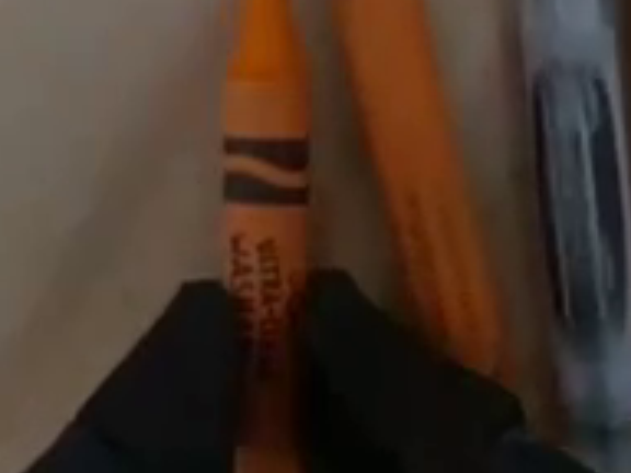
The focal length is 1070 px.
- Which sits in front relative to the camera, pixel (205, 451) or pixel (405, 34)?
- pixel (205, 451)
- Next, the distance between pixel (527, 228) and the orange crayon @ (261, 179).
- about 0.027 metres
- Estimate the distance that separates pixel (205, 451) and pixel (113, 228).
- about 0.039 metres
- What's the z-distance of the orange crayon @ (261, 179) from the camera?
- about 0.099 metres
